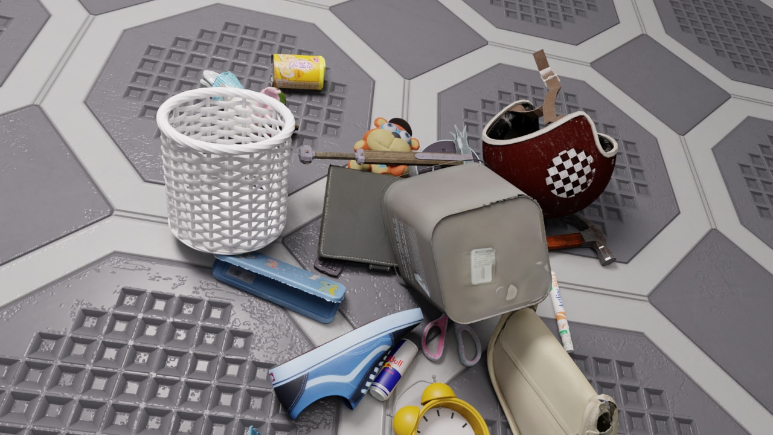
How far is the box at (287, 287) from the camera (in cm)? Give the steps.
Edges: (215, 256), (339, 306)
Real size ≈ 20.7 cm
Size in pixels = sqrt((339 - 215)^2 + (306 - 256)^2) = 134 px
Focal length ≈ 550 px
Distance = focal length * real size / size in pixels = 550 * 20.7 / 134 = 85.0 cm
